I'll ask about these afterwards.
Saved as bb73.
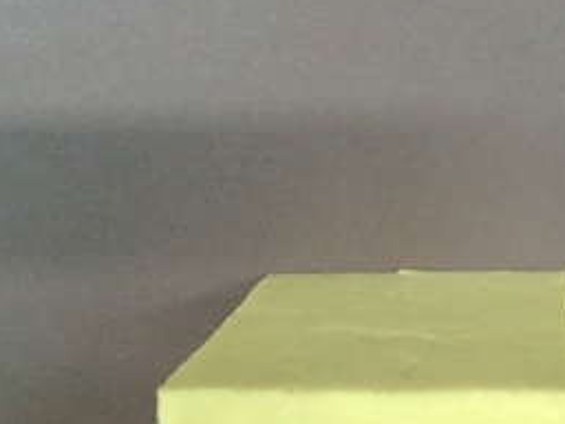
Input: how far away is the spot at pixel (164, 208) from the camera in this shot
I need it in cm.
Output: 19.4
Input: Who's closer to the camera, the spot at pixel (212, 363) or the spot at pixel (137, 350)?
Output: spot at pixel (212, 363)
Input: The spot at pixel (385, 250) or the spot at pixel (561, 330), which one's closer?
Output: spot at pixel (561, 330)
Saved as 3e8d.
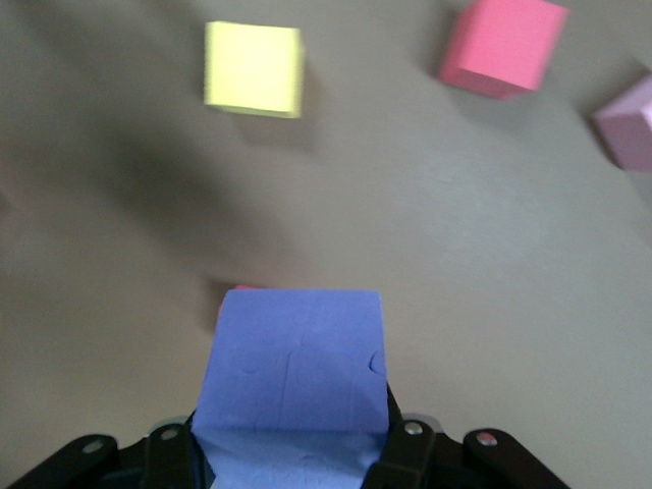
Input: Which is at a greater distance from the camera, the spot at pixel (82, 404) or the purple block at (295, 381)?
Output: spot at pixel (82, 404)
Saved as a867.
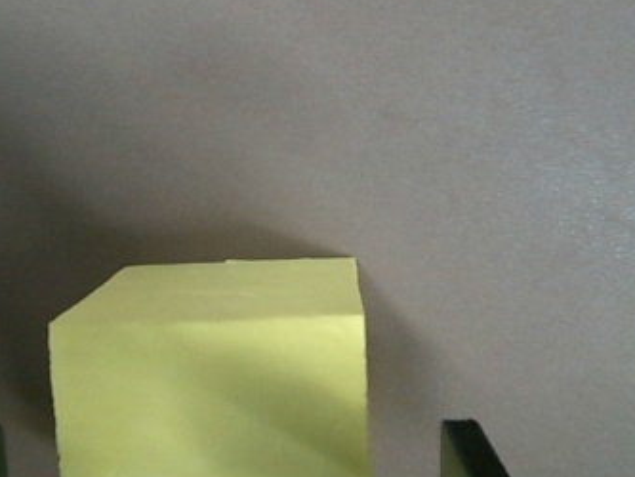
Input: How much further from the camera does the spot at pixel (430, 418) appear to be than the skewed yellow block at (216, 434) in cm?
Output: 6.1
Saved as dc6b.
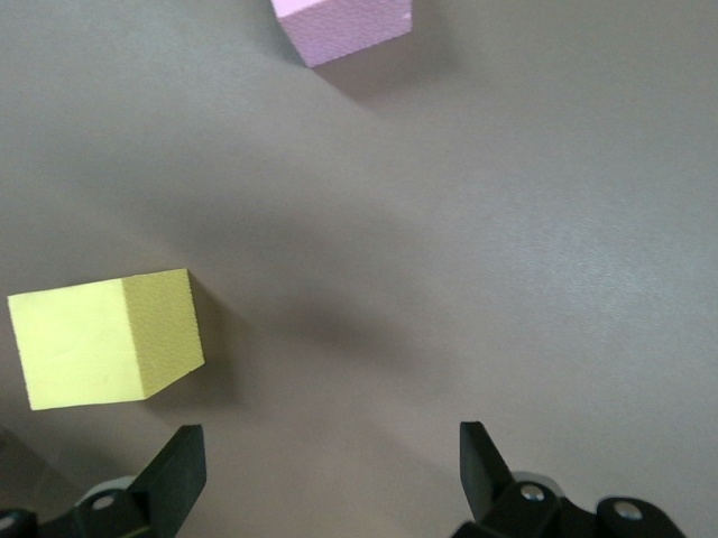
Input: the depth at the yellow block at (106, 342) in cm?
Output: 20.9
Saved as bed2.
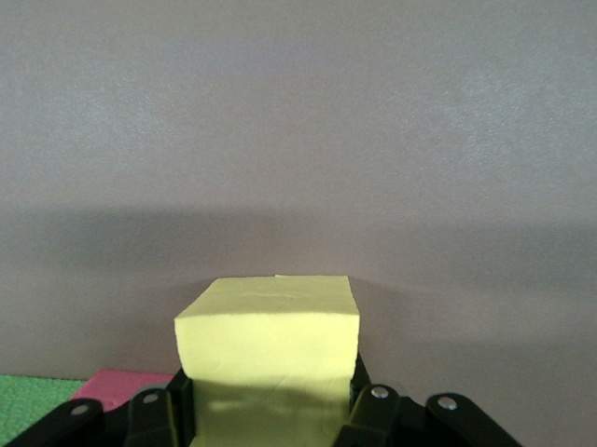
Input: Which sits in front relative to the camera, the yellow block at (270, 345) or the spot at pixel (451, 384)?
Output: yellow block at (270, 345)
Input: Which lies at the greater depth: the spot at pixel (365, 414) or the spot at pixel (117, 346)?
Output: spot at pixel (117, 346)
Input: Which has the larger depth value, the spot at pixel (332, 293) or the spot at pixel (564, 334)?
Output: spot at pixel (564, 334)
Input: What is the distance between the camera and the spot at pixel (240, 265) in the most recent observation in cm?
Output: 18.2
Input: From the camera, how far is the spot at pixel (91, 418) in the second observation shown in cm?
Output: 43.1
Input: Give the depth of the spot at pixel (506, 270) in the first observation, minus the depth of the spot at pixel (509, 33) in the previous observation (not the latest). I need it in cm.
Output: -5.3
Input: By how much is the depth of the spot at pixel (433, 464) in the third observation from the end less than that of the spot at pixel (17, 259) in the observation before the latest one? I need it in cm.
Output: 6.2
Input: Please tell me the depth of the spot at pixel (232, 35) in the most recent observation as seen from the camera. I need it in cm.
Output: 16.8
